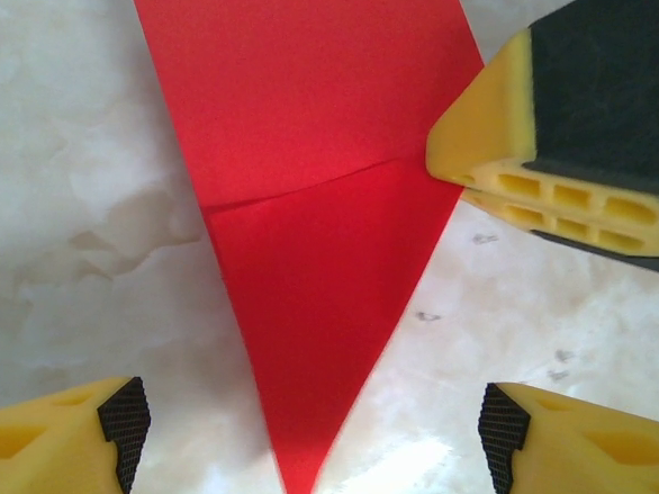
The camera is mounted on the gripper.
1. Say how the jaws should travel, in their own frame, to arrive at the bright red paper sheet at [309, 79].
Left: 2 millimeters, then up: 54 millimeters, then forward: 101 millimeters
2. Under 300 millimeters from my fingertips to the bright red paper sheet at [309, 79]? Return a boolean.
True
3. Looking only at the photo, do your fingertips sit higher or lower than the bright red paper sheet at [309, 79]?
Lower
